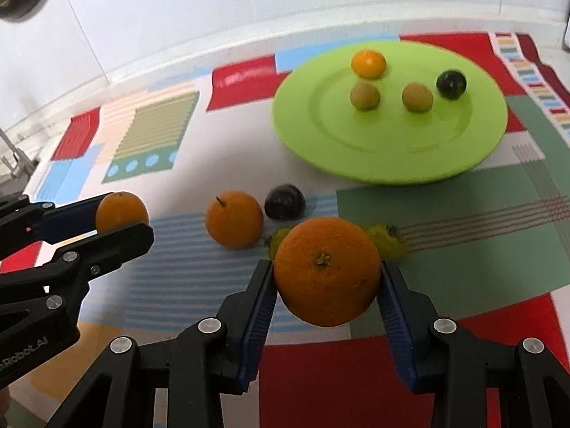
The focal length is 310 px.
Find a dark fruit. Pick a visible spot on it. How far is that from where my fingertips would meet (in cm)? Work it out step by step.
Where the fingertips would meet: at (328, 269), depth ≈ 12.9 cm
Dark fruit: at (284, 204), depth ≈ 20.6 cm
Forward = object depth − fingertip depth = 20.6 − 12.9 = 7.7 cm
Right of the fingertips ≈ -2.9 cm
Down from the fingertips ≈ -2.3 cm
Straight-line distance = √(forward² + right² + down²) = √(7.7² + (-2.9)² + (-2.3)²) = 8.5 cm
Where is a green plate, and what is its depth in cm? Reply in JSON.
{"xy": [387, 144], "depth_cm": 24.9}
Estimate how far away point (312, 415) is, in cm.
13.4
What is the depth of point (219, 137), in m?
0.296
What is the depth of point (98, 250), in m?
0.103
